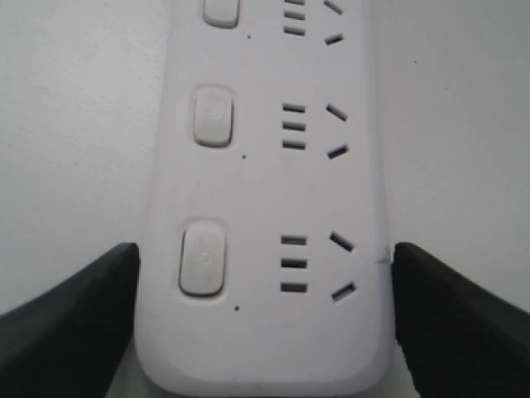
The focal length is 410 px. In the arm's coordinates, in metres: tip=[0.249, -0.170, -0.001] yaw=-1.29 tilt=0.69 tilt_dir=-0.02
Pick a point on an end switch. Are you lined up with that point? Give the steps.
End switch: pixel (203, 258)
Going straight down, the gripper lands at: (269, 289)
Gap right in the picture: about -0.020 m
Gap up in the picture: about 0.007 m
Picture right, in the arm's axes = (cos(yaw), sin(yaw)) = (cos(-1.29), sin(-1.29)) = (0.277, -0.961)
Picture up, in the arm's axes = (-sin(yaw), cos(yaw)) = (0.961, 0.277)
Move = gap right * picture right + gap up * picture up = -0.020 * (0.277, -0.961) + 0.007 * (0.961, 0.277) = (0.001, 0.021) m
Goal = tip + move = (0.249, -0.170) + (0.001, 0.021) = (0.250, -0.149) m
Distance to move = sqrt(0.001^2 + 0.021^2) = 0.021 m
Lined up (within 0.02 m)? 0.021 >= 0.02, so no
